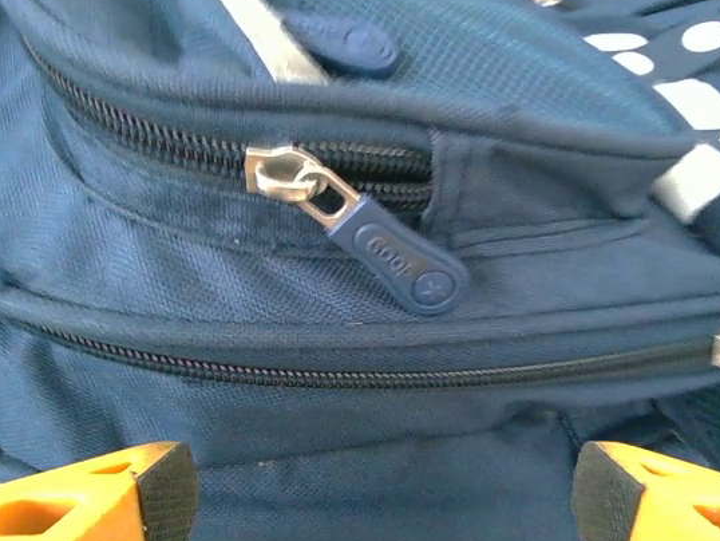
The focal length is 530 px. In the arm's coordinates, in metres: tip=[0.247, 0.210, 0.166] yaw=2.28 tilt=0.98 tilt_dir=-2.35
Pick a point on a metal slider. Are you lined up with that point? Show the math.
Metal slider: pixel (281, 173)
Spot straight below the gripper: (404, 494)
Gap right in the picture: about -0.014 m
Gap up in the picture: about 0.041 m
Picture right, in the arm's axes = (cos(yaw), sin(yaw)) = (cos(2.28), sin(2.28)) = (-0.651, 0.759)
Picture up, in the arm's axes = (-sin(yaw), cos(yaw)) = (-0.759, -0.651)
Move = gap right * picture right + gap up * picture up = -0.014 * (-0.651, 0.759) + 0.041 * (-0.759, -0.651) = (-0.022, -0.037) m
Goal = tip + move = (0.247, 0.210) + (-0.022, -0.037) = (0.225, 0.173) m
Length of the move = sqrt((-0.022)^2 + (-0.037)^2) = 0.043 m
Lined up (within 0.02 m)? 0.043 >= 0.02, so no
